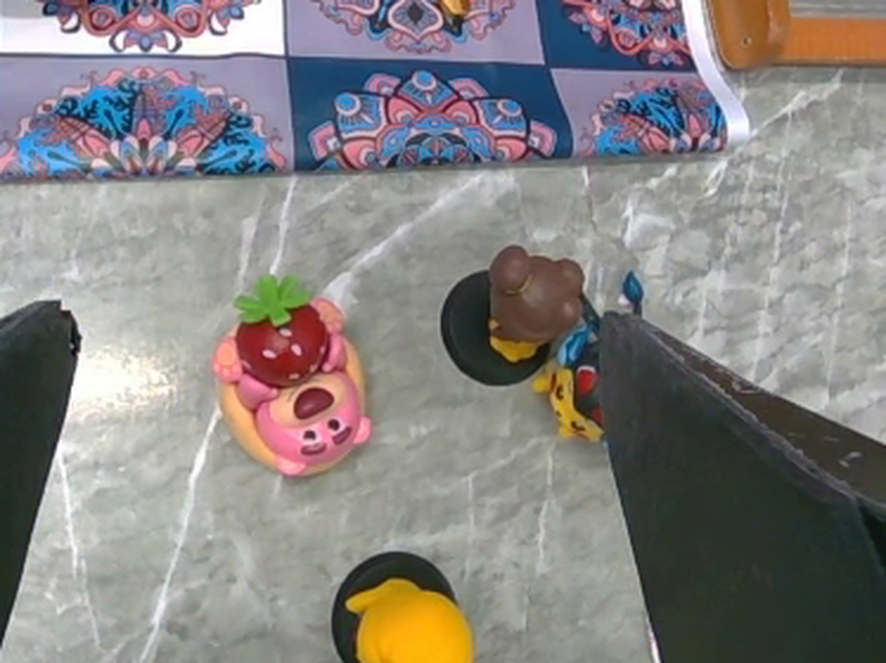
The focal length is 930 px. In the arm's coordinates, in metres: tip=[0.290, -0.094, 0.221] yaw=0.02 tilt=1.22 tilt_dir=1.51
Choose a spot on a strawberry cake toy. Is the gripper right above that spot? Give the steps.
Strawberry cake toy: at (287, 368)
Where the gripper would land: (237, 444)
Offset right in the picture ≈ 0.012 m
Offset up in the picture ≈ 0.022 m
Picture right, in the arm's axes = (cos(yaw), sin(yaw)) = (cos(0.02), sin(0.02)) = (1.000, 0.020)
Picture up, in the arm's axes = (-sin(yaw), cos(yaw)) = (-0.020, 1.000)
Move = offset right * picture right + offset up * picture up = 0.012 * (1.000, 0.020) + 0.022 * (-0.020, 1.000) = (0.012, 0.022) m
Target = tip + move = (0.290, -0.094) + (0.012, 0.022) = (0.302, -0.072) m
Distance to move = sqrt(0.012^2 + 0.022^2) = 0.025 m
Lined up (within 0.02 m)? 0.025 >= 0.02, so no
